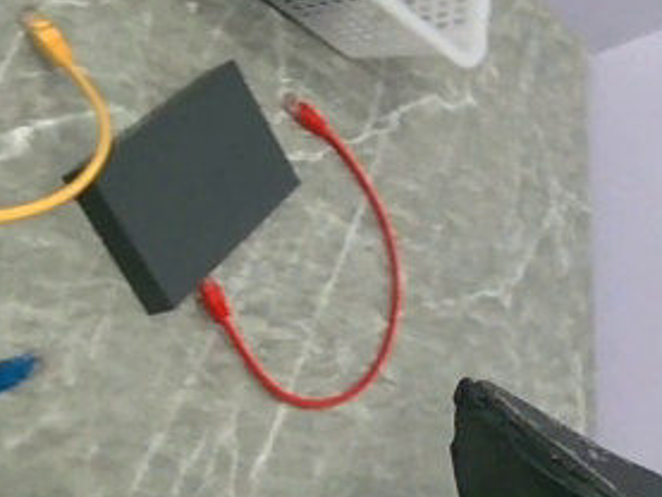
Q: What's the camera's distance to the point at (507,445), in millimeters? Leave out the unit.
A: 125
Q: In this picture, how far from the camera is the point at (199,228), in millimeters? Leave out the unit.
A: 579
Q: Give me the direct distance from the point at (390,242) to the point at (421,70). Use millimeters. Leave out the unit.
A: 186
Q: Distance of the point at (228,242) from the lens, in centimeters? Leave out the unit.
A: 59.6
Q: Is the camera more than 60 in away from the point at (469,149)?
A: Nope.
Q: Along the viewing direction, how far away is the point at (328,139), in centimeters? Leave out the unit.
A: 73.4
